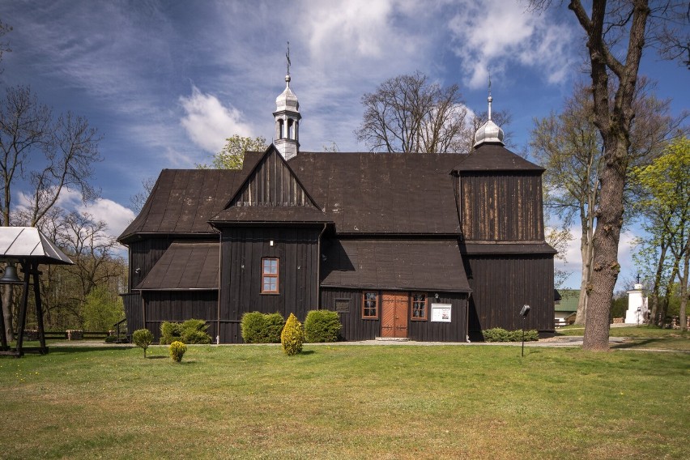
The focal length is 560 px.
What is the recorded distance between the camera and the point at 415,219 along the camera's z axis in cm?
2712

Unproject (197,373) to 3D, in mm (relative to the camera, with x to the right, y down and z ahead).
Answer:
(-3684, 3584, 13953)

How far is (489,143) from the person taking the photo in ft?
98.2

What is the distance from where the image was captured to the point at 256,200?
24359mm

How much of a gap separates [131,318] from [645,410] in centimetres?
2134

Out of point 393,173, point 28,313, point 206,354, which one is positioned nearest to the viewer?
point 206,354

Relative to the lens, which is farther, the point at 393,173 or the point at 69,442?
the point at 393,173

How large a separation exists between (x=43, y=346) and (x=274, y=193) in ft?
34.5

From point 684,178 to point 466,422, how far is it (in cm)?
2233

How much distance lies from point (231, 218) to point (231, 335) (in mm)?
4982

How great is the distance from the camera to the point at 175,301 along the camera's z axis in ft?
80.2

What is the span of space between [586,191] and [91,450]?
118 ft

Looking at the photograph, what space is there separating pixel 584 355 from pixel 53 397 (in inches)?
546

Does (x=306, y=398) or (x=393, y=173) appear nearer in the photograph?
(x=306, y=398)

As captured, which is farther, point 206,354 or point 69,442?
point 206,354

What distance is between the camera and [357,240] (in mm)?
26750

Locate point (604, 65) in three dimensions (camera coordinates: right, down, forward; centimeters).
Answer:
(793, -504, 1711)

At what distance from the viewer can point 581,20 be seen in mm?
16969

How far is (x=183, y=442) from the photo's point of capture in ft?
26.5

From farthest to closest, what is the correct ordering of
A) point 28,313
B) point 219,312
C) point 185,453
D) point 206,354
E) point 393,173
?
point 28,313 → point 393,173 → point 219,312 → point 206,354 → point 185,453

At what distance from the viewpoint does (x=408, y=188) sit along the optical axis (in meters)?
28.9

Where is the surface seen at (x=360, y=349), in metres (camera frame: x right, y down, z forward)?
(0.53, 4.03, 18.91)

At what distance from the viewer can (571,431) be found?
349 inches
